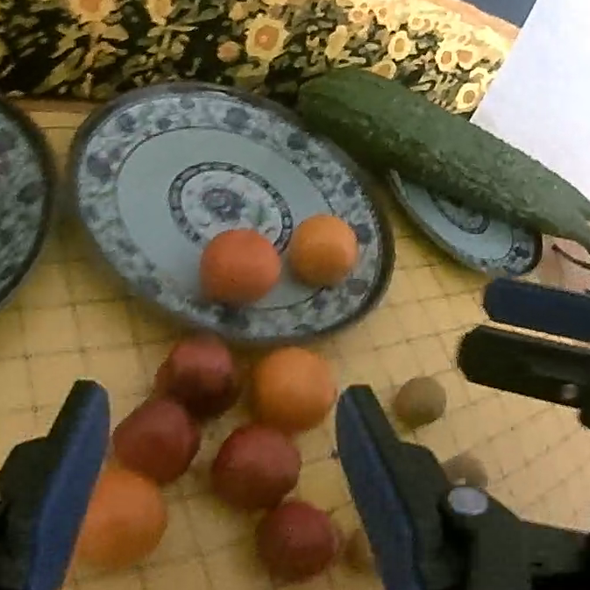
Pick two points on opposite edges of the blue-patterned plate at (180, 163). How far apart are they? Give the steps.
True size ≈ 17.3 cm
Edges: (84, 124), (375, 302)
Size in the image = √((375 - 84)² + (302 - 124)²) = 341 px
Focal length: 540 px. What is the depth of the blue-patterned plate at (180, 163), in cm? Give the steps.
Distance from the camera = focal length · true size / size in the image = 540 · 17.3 / 341 = 27.4 cm
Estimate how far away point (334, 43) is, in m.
0.33
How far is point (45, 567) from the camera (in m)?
0.07
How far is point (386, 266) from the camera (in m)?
0.27
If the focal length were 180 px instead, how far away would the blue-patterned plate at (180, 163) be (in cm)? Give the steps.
Distance from the camera = focal length · true size / size in the image = 180 · 17.3 / 341 = 9.1 cm
